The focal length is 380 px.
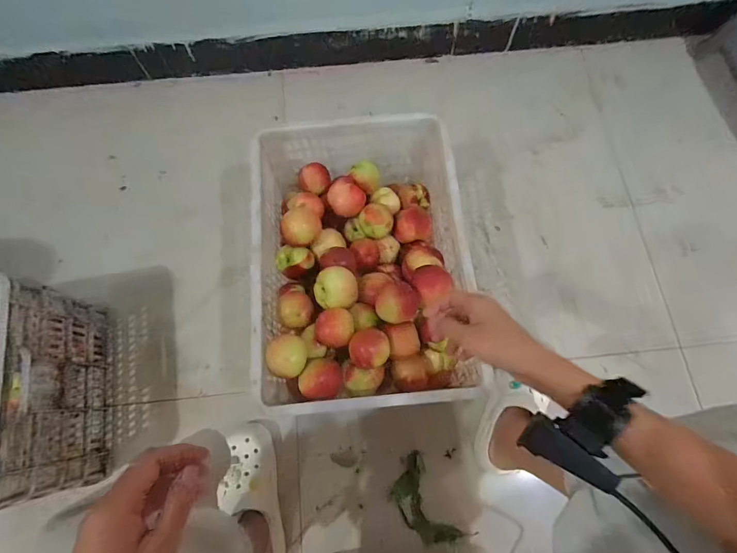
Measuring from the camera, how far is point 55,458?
0.617 metres

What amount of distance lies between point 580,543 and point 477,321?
23.3 cm

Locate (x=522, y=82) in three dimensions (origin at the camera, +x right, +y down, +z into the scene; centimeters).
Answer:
(40.2, -50.6, 99.8)

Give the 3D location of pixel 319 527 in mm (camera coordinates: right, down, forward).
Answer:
(-91, 461, 703)

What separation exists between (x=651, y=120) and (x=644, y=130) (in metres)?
0.028

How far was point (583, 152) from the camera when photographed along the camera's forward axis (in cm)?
97.1

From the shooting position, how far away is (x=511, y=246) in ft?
2.743

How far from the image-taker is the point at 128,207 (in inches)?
35.70

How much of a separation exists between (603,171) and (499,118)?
288mm

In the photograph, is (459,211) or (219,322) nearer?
(459,211)

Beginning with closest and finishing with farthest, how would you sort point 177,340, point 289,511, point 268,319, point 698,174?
1. point 268,319
2. point 289,511
3. point 177,340
4. point 698,174

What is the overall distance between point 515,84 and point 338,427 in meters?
0.947

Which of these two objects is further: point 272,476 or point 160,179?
point 160,179

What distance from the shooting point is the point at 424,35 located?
95.0 cm

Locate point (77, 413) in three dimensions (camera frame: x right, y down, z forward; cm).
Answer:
(-52.4, 24.7, 69.0)

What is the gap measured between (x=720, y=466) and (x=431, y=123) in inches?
23.79

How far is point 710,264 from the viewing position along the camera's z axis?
0.823 metres

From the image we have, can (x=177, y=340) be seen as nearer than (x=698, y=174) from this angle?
Yes

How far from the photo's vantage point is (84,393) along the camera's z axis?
28.11 inches

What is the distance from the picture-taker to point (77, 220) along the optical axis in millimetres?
885

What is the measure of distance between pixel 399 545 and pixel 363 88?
1037 mm

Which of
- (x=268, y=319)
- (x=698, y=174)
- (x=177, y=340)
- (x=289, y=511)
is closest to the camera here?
(x=268, y=319)

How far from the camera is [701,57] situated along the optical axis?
39.56 inches
